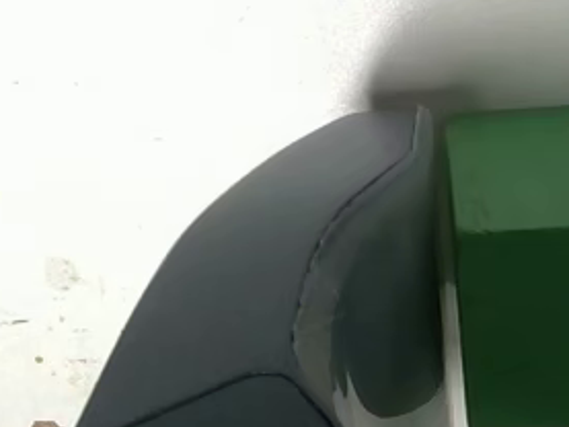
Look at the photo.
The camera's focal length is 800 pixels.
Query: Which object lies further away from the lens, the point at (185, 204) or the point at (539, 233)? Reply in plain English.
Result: The point at (185, 204) is the farther one.
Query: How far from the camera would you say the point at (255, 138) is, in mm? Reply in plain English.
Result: Close to 151 mm.
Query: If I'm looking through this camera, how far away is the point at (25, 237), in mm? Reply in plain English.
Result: 169 mm.
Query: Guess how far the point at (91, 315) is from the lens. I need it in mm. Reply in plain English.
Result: Roughly 178 mm from the viewpoint.
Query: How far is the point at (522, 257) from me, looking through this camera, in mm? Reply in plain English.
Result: Looks like 106 mm.
